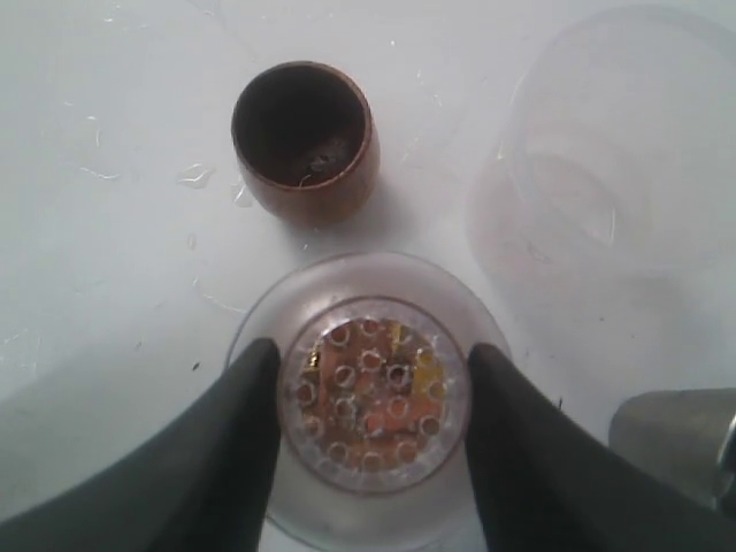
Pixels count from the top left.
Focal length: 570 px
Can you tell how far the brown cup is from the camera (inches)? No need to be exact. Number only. 10
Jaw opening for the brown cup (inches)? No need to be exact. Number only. 2
